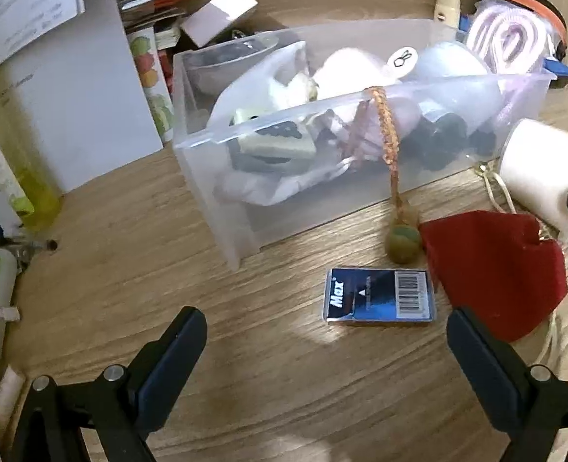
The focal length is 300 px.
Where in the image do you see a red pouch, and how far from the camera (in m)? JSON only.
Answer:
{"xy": [499, 270], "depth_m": 0.116}

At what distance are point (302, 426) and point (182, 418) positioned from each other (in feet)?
0.175

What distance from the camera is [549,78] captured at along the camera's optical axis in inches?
5.12

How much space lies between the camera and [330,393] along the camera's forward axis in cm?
10.9

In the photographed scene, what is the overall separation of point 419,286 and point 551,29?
0.220 metres

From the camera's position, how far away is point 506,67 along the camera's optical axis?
153mm

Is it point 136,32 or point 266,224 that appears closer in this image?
point 266,224

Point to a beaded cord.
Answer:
(389, 142)

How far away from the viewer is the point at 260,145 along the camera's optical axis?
0.112 m

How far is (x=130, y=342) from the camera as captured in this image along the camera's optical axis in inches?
5.36

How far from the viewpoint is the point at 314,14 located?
312mm

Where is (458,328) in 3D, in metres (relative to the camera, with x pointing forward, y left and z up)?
(0.089, -0.060, -0.035)

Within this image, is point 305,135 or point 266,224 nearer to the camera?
point 305,135

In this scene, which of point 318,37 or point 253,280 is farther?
point 318,37

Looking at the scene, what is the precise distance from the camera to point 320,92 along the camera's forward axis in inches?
5.39

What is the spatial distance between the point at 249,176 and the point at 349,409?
0.103m

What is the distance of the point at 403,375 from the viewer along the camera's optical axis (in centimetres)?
10.8

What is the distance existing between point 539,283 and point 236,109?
16.4cm

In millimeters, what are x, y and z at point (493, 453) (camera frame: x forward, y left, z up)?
(74, -79, -92)
